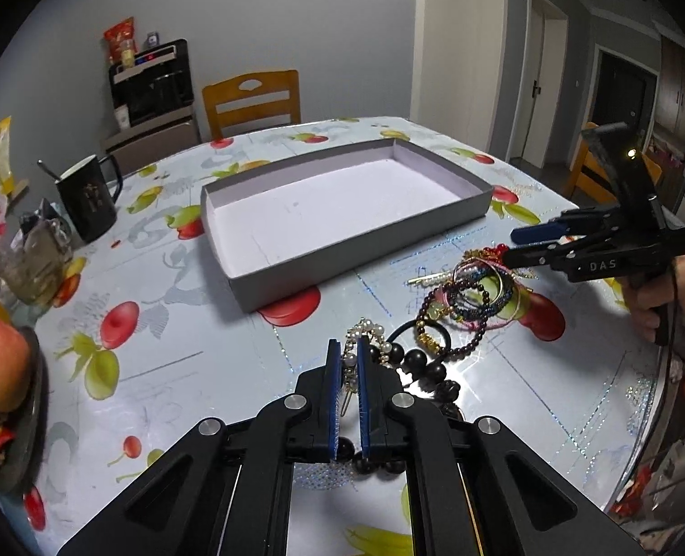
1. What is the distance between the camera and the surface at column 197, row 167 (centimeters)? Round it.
Roughly 44 centimeters.
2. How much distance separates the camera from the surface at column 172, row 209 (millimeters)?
Roughly 334 millimeters.
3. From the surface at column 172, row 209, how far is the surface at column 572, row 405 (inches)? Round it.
Roughly 19 inches.
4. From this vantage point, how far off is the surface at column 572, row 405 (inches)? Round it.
Roughly 5 inches.
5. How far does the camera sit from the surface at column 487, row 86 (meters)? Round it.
Roughly 1.65 meters.
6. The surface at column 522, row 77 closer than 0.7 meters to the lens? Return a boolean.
False
